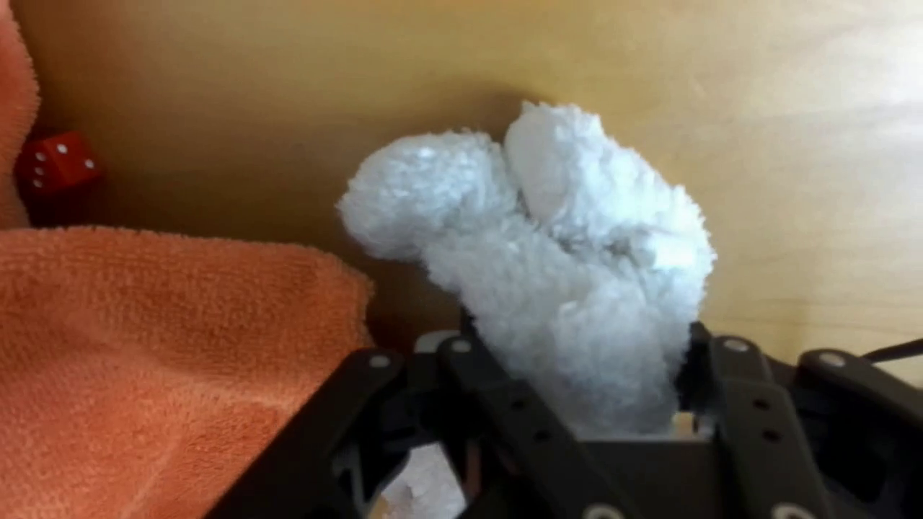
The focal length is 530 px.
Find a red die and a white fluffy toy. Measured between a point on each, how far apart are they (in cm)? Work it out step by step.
Red die: pixel (62, 162), depth: about 16.9 cm
White fluffy toy: pixel (534, 266), depth: about 13.2 cm
Gap across the image: about 14.9 cm
Depth gap = 16.9 - 13.2 = 3.7 cm
Straight-line distance = sqrt(gap across the image^2 + depth gap^2) = sqrt(14.9^2 + 3.7^2) = 15.4 cm
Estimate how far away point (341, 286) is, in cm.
15.6
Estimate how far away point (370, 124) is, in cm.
16.4
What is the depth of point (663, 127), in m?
0.155
